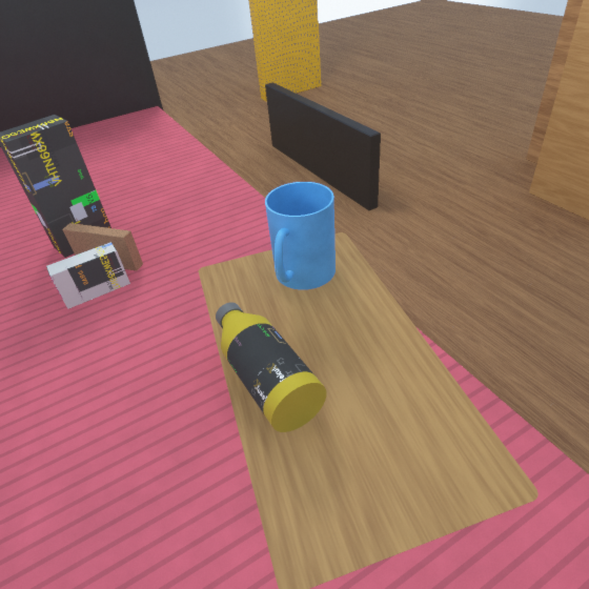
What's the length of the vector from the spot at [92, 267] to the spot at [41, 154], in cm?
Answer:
17.1 centimetres
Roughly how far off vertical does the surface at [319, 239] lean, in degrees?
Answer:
0°
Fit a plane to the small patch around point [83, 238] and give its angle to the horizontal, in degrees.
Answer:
89°
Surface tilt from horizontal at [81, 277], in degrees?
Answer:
90°
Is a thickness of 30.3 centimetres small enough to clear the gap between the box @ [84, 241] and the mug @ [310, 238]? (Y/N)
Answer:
N
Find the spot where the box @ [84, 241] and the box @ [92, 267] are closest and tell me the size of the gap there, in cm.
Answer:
1.1 centimetres
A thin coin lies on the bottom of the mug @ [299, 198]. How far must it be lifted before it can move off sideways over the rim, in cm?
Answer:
10.5 centimetres
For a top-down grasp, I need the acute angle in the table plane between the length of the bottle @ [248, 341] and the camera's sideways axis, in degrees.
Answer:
58°
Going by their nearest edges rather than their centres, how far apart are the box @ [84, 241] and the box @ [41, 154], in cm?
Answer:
2.0 centimetres
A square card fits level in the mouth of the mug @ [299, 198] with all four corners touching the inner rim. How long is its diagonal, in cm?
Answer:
7.8 centimetres
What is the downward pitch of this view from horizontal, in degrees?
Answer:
41°
